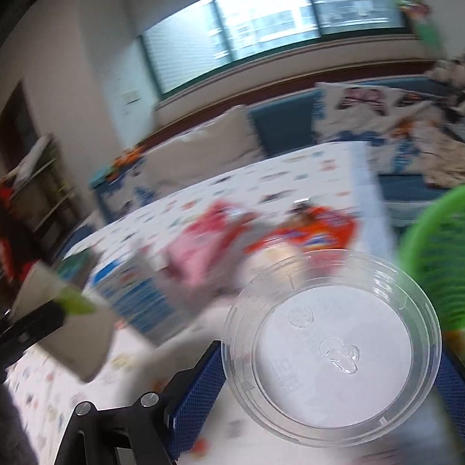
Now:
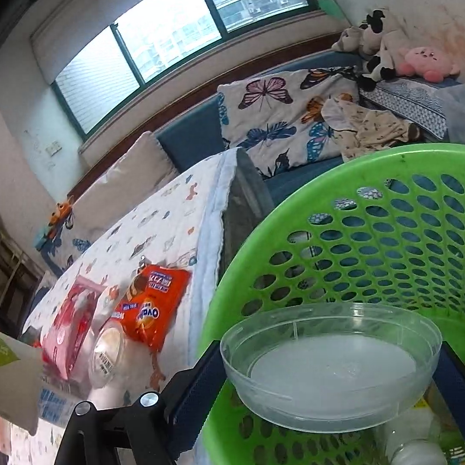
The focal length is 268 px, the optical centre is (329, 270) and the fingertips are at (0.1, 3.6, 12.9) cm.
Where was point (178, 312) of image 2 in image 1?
[352, 248]
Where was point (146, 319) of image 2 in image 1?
[322, 245]
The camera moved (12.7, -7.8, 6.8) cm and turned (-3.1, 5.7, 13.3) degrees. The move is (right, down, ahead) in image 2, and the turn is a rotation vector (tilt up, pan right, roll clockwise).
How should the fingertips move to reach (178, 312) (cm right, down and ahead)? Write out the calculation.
Match in image 1: (352, 248)
Lens distortion: too large to triangulate
Estimated depth ~ 21.6 cm
Right of the camera ~ -13.9 cm
Down from the camera ~ 3.9 cm
From the fingertips = (right, down, depth) - fingertips = (-13.9, 3.9, 21.6) - (0.1, 3.6, 12.9) = (-14.0, 0.3, 8.7) cm
Between the fingers? no
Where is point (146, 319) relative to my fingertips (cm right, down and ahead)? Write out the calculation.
Match in image 1: (322, 245)
Lens distortion: too large to triangulate
Estimated depth ~ 20.1 cm
Right of the camera ~ -16.8 cm
Down from the camera ~ 4.5 cm
From the fingertips = (right, down, depth) - fingertips = (-16.8, 4.5, 20.1) - (0.1, 3.6, 12.9) = (-16.9, 0.9, 7.2) cm
Between the fingers? no
